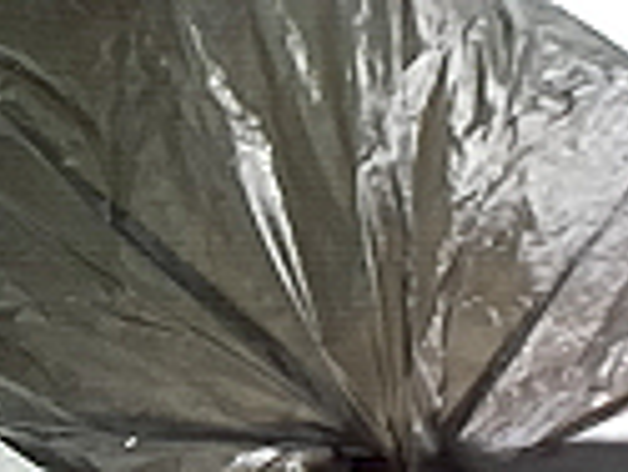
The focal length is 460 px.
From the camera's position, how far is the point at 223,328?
0.132m

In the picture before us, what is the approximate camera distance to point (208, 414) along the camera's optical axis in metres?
0.132

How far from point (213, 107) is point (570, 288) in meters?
0.115

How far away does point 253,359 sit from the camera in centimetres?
13.0

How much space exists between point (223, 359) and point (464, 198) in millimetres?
83

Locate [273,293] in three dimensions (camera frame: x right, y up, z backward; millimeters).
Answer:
(-11, -16, -129)

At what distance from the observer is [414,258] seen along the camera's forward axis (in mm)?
127

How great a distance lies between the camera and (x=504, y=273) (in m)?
0.128

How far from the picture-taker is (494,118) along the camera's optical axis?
0.430ft

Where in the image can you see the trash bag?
[193, 228]

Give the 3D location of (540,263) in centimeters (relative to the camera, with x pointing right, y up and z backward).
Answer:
(6.3, -0.8, -12.9)

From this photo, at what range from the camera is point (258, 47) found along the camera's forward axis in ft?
0.434

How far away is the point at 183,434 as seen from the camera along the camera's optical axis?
134mm

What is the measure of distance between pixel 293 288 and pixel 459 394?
5.3 cm
